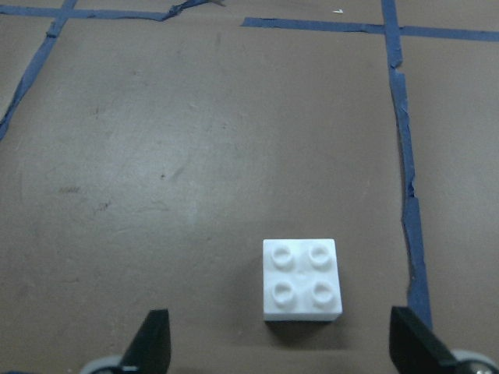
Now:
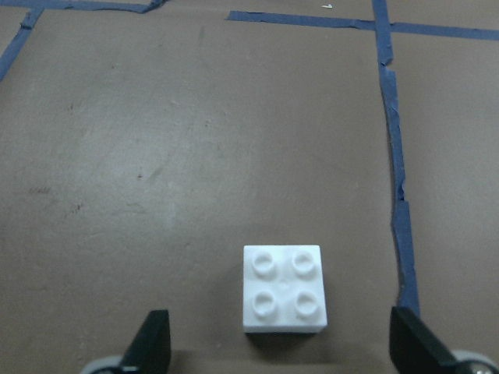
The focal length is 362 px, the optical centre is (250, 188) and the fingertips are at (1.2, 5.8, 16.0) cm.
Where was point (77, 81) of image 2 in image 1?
[101, 87]
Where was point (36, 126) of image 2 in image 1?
[64, 130]
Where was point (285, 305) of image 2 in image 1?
[302, 294]
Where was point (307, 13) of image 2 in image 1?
[319, 18]
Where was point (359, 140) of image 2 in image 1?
[371, 140]
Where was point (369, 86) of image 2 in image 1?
[379, 88]
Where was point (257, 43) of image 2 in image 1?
[271, 48]
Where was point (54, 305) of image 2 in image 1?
[86, 296]
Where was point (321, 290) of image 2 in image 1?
[336, 280]
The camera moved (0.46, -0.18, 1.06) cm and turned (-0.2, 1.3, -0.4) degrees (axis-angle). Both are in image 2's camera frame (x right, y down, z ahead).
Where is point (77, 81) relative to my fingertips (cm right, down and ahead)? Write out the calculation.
In image 1: (101, 87)
Lens distortion: small
Corrected for the turn = (101, 87) rotated by (0.2, -1.3, 0.4) degrees = (92, 84)
Disparity in x = 92 - 77 = 15 px
Pixels from centre = 92 - 250 = -158 px
Depth = (focal length * move right - pixels from centre * move ahead) / disparity = (362 * 0.46 - (-158) * 1.06) / 15 = (166.52 - (-167.48)) / 15 = 334 / 15 = 22.3 cm
Right of the camera = (x - centre x) * depth / focal length = (77 - 250) * 22.3 / 362 = -10.7 cm
Down from the camera = (y - centre y) * depth / focal length = (81 - 188) * 22.3 / 362 = -6.6 cm
From the fingertips = (right, down, depth) - fingertips = (-10.7, -6.6, 22.3) - (1.2, 5.8, 16.0) = (-11.9, -12.4, 6.3) cm
Would closing now pinch that exact spot? no
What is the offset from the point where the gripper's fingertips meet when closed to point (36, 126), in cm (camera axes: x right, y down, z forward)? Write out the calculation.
In image 1: (64, 130)
Lens distortion: small
Corrected for the turn = (64, 130) rotated by (0.2, -1.3, 0.4) degrees = (54, 127)
Disparity in x = 54 - 36 = 18 px
Pixels from centre = 54 - 250 = -196 px
Depth = (focal length * move right - pixels from centre * move ahead) / disparity = (362 * 0.46 - (-196) * 1.06) / 18 = (166.52 - (-207.76)) / 18 = 374.28 / 18 = 20.8 cm
Right of the camera = (x - centre x) * depth / focal length = (36 - 250) * 20.8 / 362 = -12.3 cm
Down from the camera = (y - centre y) * depth / focal length = (126 - 188) * 20.8 / 362 = -3.6 cm
From the fingertips = (right, down, depth) - fingertips = (-12.3, -3.6, 20.8) - (1.2, 5.8, 16.0) = (-13.5, -9.4, 4.8) cm
Would closing now pinch that exact spot? no
